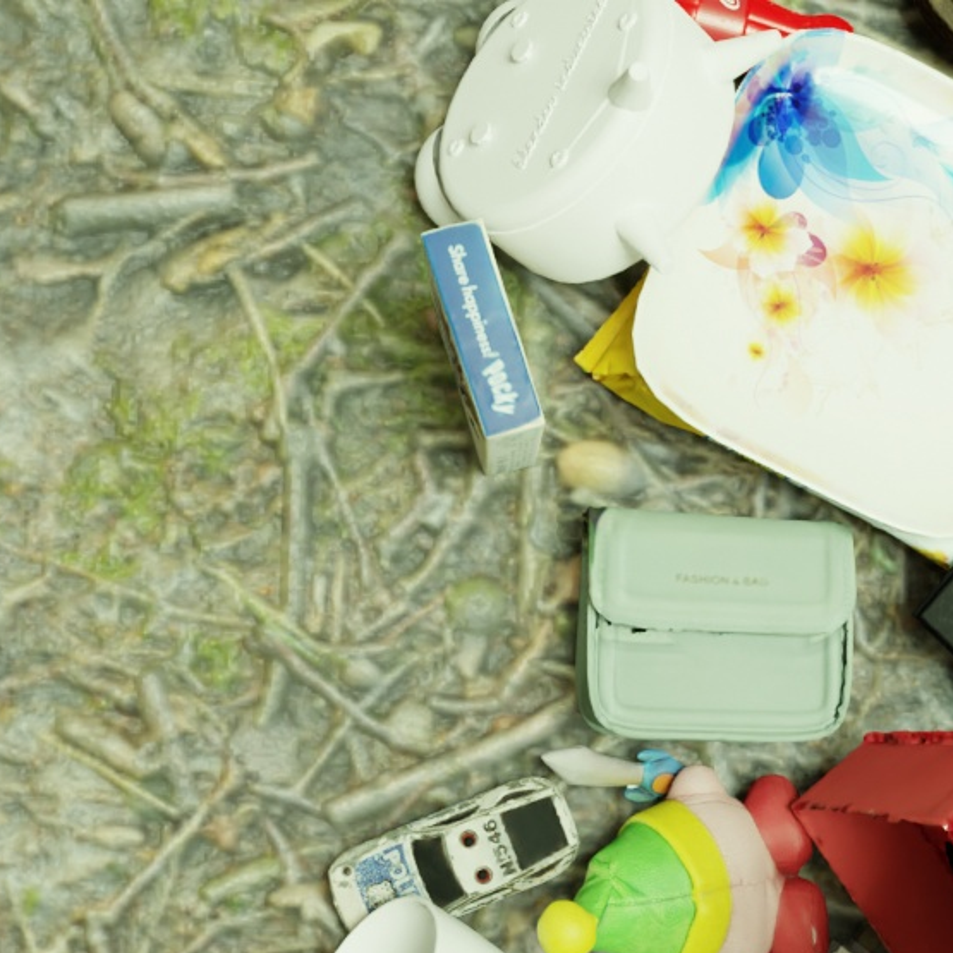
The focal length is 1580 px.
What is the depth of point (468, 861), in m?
0.690
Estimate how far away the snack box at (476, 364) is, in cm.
65.9
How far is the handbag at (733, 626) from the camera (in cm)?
71.5
